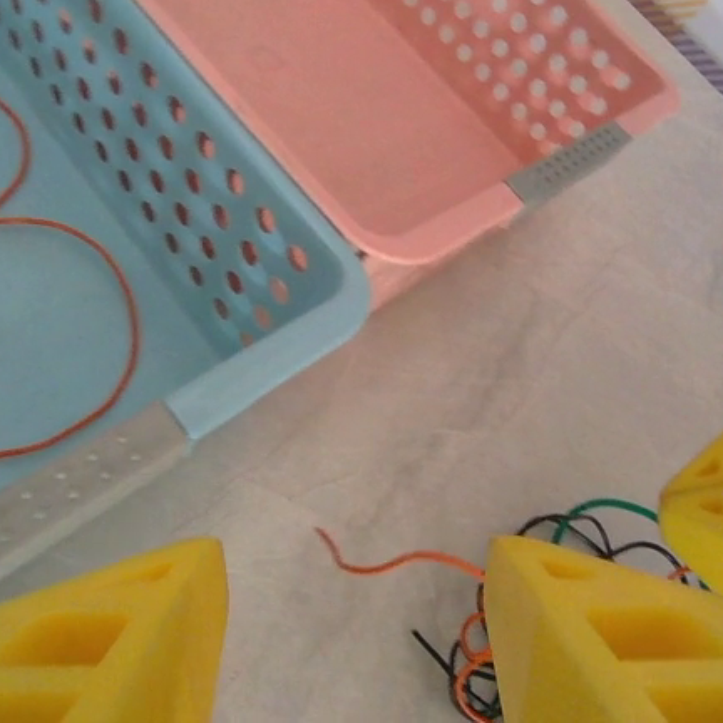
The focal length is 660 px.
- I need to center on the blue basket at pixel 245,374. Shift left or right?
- To grasp the blue basket at pixel 245,374, the jaws have to slide left.
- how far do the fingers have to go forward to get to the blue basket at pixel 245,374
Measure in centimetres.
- The approach depth from the fingertips to the blue basket at pixel 245,374 is about 5.6 cm.
